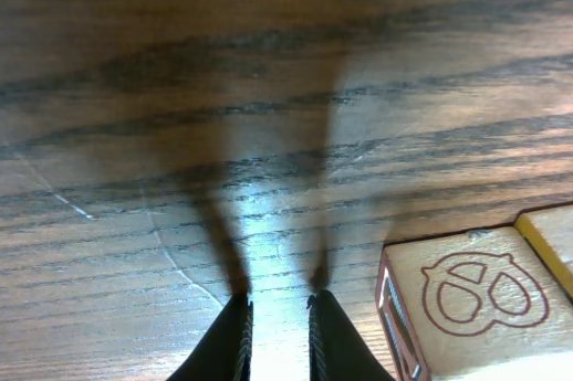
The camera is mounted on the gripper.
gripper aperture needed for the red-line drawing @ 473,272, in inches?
0.6 in
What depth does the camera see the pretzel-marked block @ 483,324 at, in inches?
2.7 in
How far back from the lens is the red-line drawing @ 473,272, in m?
0.076 m
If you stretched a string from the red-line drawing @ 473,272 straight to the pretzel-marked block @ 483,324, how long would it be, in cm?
1.1 cm
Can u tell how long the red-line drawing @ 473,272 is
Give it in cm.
2.3 cm
